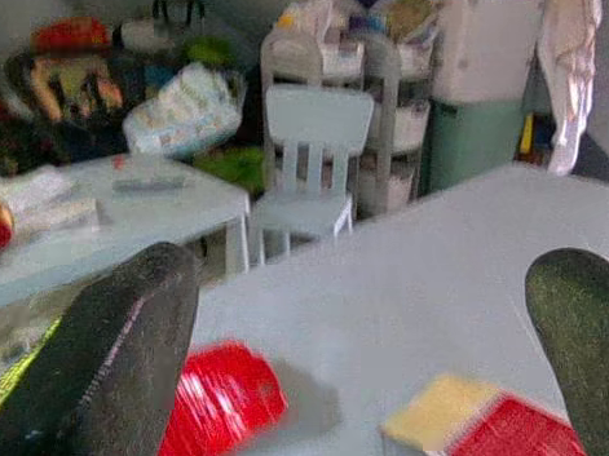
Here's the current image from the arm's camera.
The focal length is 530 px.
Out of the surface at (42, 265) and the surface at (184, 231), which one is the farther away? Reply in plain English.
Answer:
Of the surface at (42, 265) and the surface at (184, 231), the camera is farther from the surface at (184, 231).
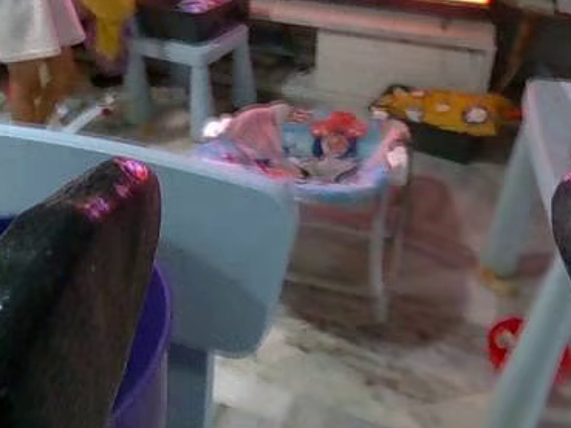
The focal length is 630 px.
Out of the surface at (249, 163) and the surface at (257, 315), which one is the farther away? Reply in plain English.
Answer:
Of the surface at (249, 163) and the surface at (257, 315), the camera is farther from the surface at (249, 163).
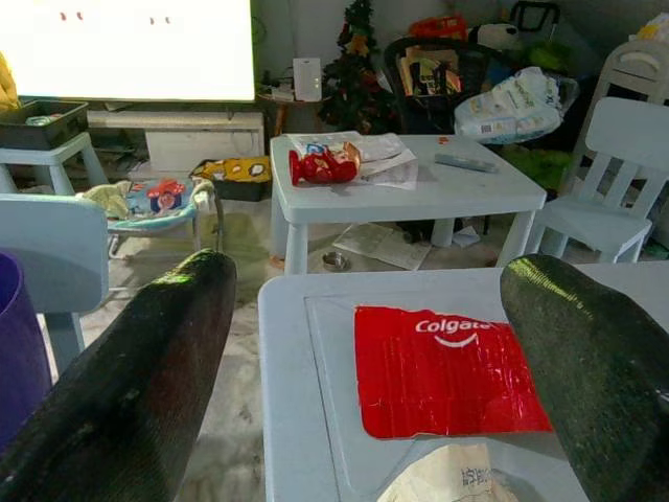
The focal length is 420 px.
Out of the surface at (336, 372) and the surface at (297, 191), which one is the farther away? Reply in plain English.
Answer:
Of the surface at (336, 372) and the surface at (297, 191), the camera is farther from the surface at (297, 191).
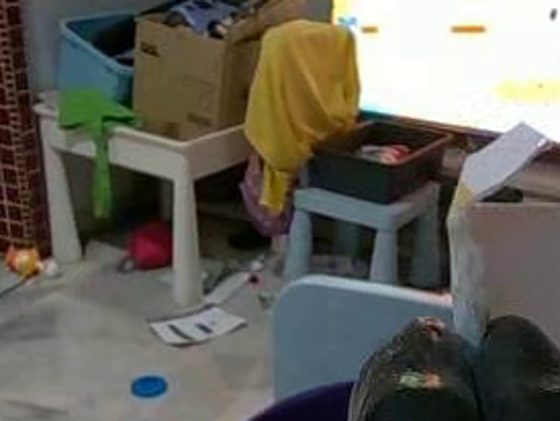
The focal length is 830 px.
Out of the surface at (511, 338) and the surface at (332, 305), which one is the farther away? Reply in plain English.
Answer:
Of the surface at (511, 338) and the surface at (332, 305), the camera is farther from the surface at (332, 305).
